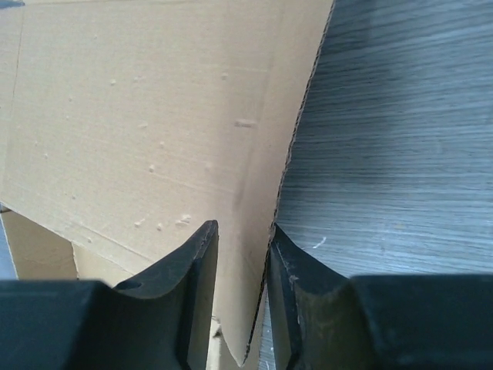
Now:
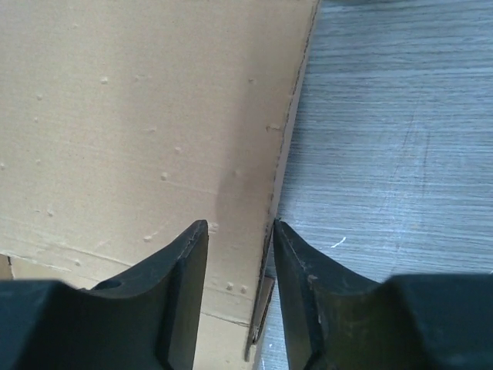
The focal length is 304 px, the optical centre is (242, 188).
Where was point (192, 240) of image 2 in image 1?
on the gripper
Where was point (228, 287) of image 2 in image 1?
hidden
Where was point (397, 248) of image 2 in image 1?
[382, 251]
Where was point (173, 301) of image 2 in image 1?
on the gripper
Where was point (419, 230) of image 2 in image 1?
[404, 231]
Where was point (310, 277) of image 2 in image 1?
on the gripper
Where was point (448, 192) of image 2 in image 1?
[431, 184]
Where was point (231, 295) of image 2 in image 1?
hidden
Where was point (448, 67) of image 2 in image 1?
[405, 38]
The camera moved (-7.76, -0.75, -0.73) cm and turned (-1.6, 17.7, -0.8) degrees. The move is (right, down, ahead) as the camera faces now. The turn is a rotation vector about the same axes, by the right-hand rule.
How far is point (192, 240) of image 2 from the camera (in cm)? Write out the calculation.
In image 1: it moves with the camera, so can't triangulate
Depth by eye ≈ 11.4 cm
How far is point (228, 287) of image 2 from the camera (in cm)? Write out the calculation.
In image 1: hidden, so can't triangulate
Depth by eye ≈ 17.7 cm
